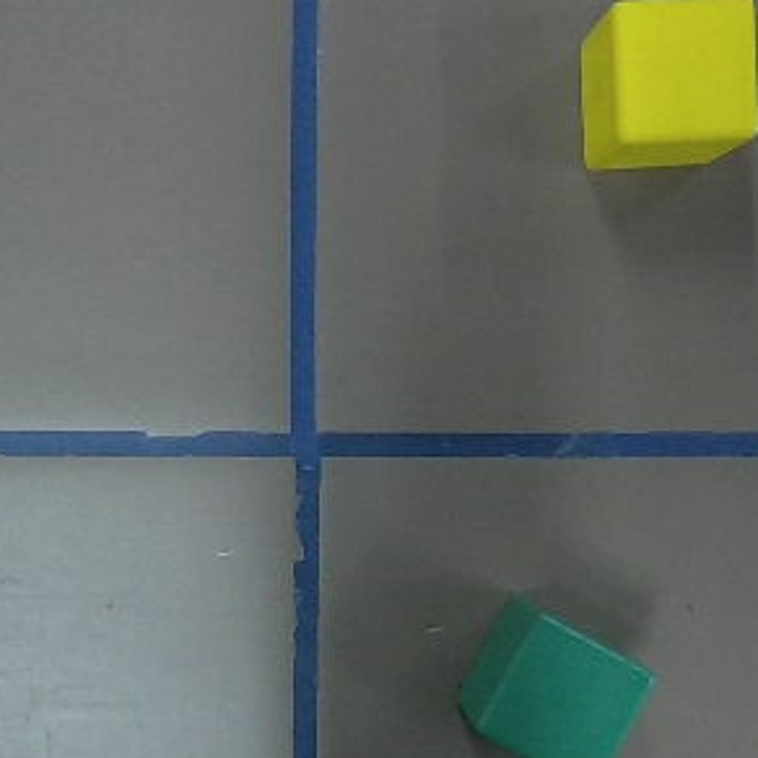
### With y measured upward from the image's bottom edge, which of the green block at (551, 694) or the yellow block at (665, 63) comes first when sorting by y ascending?
A) the yellow block
B) the green block
B

### If the yellow block at (665, 63) and the green block at (551, 694) traded places in a tray, with the yellow block at (665, 63) moving to where the green block at (551, 694) is, which way in the image would the yellow block at (665, 63) move, right or left?
A) right
B) left
B

### In which direction, leftward or rightward from the camera, would a sideways sweep of the green block at (551, 694) bring it into contact with the yellow block at (665, 63)?
A) rightward
B) leftward
A

